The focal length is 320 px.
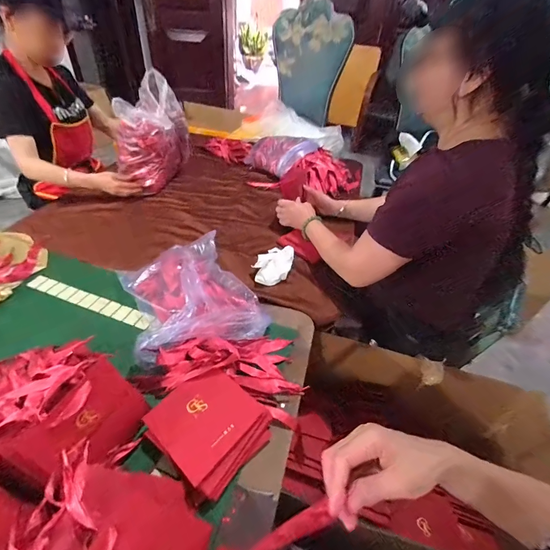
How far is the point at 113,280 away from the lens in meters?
0.782

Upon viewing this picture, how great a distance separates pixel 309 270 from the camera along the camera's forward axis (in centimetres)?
85.0

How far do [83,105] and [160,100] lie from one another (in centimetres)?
40.1

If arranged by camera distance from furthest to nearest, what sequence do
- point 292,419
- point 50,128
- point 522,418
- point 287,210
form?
point 50,128, point 287,210, point 522,418, point 292,419

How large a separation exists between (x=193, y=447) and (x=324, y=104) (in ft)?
6.473

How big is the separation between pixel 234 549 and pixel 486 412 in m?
0.611

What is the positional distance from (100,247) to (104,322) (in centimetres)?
53.5

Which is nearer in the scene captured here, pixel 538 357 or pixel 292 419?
pixel 292 419

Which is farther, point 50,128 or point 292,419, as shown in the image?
point 50,128

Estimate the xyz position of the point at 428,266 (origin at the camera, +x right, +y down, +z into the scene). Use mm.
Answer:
(426, -24, 884)

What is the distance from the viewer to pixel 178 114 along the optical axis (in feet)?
3.399

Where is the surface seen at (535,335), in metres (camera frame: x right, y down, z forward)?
(1.052, 0.245, 1.300)

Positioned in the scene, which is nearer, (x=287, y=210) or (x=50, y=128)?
(x=287, y=210)

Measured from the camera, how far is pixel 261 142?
1254 mm

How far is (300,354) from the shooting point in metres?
0.663

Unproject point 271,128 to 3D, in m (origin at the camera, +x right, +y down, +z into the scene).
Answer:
(-0.022, -0.810, 1.713)

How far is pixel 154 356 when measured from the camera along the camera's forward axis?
0.589 metres

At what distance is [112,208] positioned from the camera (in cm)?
110.4

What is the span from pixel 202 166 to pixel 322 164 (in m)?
0.505

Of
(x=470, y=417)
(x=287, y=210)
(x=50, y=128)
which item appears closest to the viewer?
(x=470, y=417)

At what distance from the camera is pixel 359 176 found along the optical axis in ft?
4.198

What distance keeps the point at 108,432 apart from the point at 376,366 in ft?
1.953

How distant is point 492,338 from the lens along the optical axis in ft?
2.475
